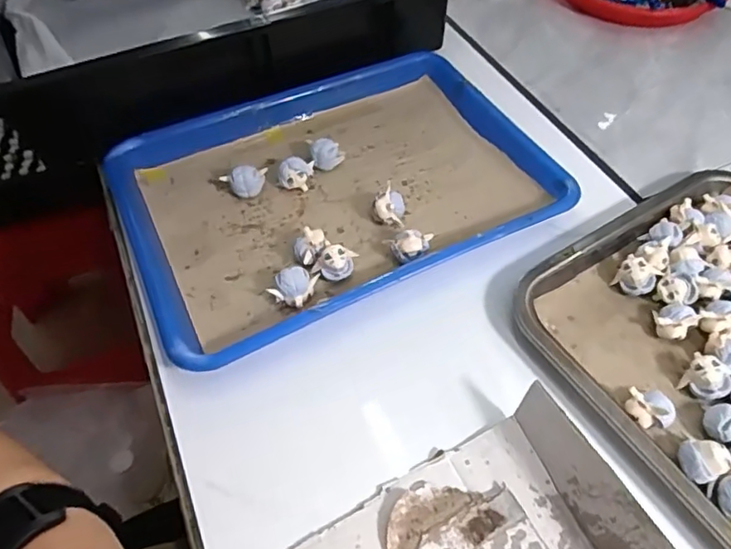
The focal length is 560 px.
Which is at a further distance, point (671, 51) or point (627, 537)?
point (671, 51)

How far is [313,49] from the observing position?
1.979 feet

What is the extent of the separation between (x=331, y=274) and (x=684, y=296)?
9.76 inches

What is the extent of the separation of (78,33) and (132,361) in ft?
2.12

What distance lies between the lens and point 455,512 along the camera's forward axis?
1.035 ft

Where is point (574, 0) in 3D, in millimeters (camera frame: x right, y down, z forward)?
(250, -328, 648)

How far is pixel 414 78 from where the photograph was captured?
1.887ft

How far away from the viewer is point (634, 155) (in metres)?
0.49

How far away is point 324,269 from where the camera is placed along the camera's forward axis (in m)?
0.41

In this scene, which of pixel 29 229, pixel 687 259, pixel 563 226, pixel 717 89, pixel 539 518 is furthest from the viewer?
pixel 29 229

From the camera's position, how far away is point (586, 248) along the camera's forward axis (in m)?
0.41

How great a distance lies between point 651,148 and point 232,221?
379mm

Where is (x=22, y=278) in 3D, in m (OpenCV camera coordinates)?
(-0.617, 0.006, 1.070)

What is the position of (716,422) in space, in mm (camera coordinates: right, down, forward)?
(208, 87, 320)

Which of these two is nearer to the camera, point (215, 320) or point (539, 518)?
point (539, 518)

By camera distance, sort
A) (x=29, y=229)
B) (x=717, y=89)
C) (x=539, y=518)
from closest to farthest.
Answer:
(x=539, y=518)
(x=717, y=89)
(x=29, y=229)

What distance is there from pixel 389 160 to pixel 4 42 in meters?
0.55

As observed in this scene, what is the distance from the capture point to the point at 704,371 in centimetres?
33.3

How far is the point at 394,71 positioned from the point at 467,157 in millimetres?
137

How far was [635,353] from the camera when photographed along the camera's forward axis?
1.219 ft

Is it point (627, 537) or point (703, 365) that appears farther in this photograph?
point (703, 365)

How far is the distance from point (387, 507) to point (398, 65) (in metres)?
0.42

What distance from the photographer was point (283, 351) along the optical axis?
396 mm
